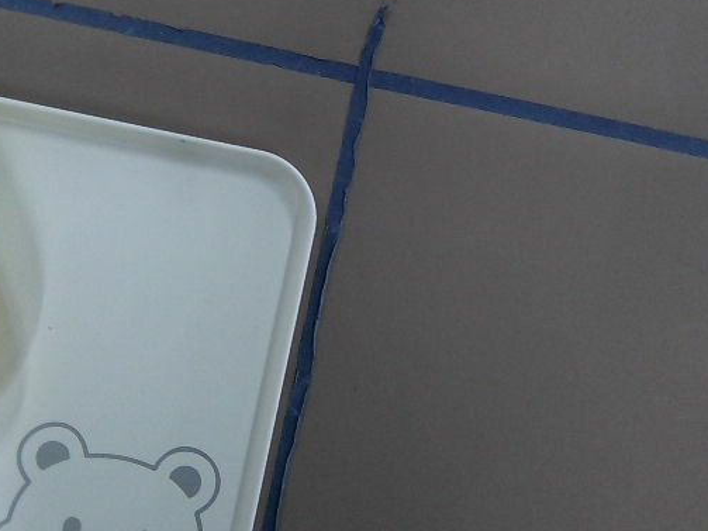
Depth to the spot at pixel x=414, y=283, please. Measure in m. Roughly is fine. around 0.35 m
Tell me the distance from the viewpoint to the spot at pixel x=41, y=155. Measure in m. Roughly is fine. around 0.33 m
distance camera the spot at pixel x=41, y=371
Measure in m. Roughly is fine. around 0.33 m
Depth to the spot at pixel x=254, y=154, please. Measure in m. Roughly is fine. around 0.33 m
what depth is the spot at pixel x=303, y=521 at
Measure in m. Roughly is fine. around 0.34 m
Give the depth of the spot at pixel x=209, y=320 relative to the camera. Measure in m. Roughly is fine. around 0.34 m
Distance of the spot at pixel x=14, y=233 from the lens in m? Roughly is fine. around 0.33 m
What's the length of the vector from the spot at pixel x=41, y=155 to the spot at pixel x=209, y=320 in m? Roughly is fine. around 0.12 m
